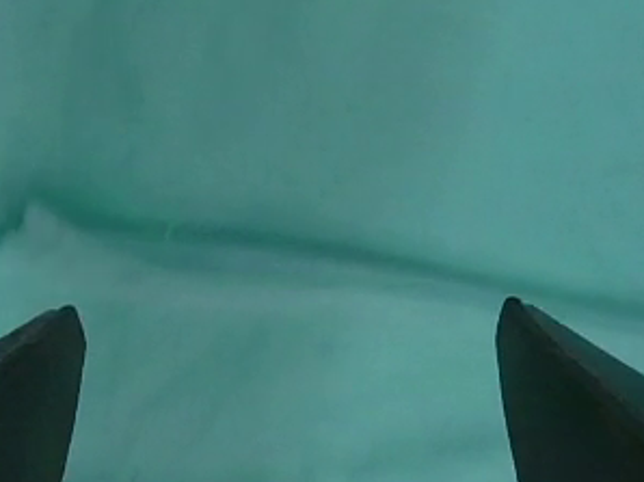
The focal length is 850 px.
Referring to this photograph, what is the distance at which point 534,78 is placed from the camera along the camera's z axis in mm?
305

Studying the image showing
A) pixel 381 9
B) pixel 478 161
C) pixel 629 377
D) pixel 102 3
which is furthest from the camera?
pixel 478 161

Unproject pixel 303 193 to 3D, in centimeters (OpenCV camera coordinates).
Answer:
(-0.6, -1.6, 28.5)

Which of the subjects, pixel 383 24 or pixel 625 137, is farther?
pixel 625 137

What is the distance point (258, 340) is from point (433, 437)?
8.2 cm

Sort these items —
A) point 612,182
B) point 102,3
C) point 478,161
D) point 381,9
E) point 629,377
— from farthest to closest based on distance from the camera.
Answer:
point 612,182
point 478,161
point 381,9
point 102,3
point 629,377

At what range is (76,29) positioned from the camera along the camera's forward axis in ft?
0.821

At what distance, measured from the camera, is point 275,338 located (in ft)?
0.961

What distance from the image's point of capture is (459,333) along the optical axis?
31.7cm

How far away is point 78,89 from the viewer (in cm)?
25.4

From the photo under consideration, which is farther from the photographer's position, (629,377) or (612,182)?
(612,182)

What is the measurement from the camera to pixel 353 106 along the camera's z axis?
284 millimetres

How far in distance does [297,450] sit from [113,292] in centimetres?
8.9

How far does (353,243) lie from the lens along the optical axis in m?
0.295

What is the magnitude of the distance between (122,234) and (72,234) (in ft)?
0.050

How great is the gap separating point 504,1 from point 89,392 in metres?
0.194

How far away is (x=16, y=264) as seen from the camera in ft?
0.849

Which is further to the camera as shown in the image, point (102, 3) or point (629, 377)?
point (102, 3)

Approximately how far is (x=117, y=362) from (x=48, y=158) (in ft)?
0.230

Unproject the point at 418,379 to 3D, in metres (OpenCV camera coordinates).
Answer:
(0.035, 0.051, 0.316)

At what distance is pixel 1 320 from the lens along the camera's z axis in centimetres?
26.1

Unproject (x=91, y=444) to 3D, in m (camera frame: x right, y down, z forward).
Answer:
(-0.076, 0.067, 0.279)

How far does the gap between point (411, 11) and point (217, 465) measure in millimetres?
170
